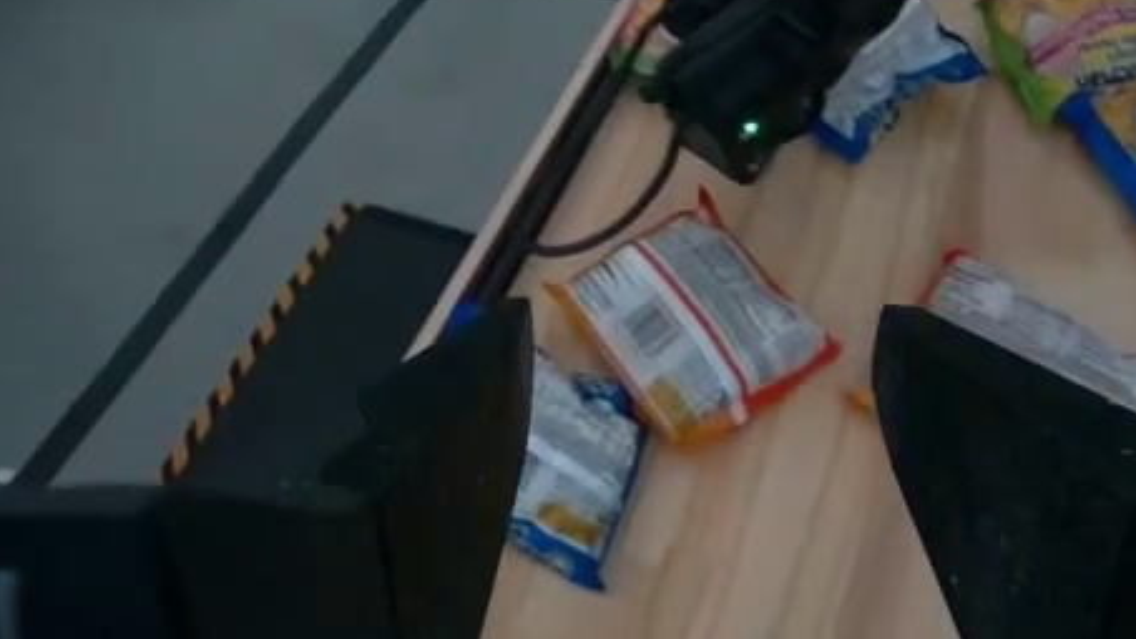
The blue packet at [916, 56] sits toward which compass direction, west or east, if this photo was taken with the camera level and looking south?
west
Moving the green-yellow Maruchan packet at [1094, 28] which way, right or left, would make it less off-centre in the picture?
left
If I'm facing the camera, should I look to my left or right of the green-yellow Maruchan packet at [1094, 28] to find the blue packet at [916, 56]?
right
